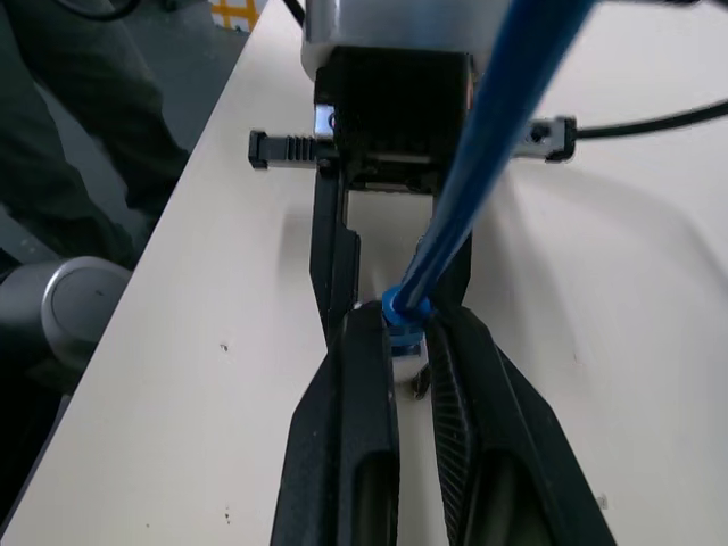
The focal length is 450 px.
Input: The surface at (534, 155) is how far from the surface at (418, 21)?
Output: The distance is about 7.3 cm.
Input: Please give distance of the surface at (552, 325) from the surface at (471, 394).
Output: Around 11.1 cm.
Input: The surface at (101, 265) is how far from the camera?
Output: The camera is 31.5 cm from the surface at (101, 265).
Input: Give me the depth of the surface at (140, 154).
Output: That's 85.3 cm.
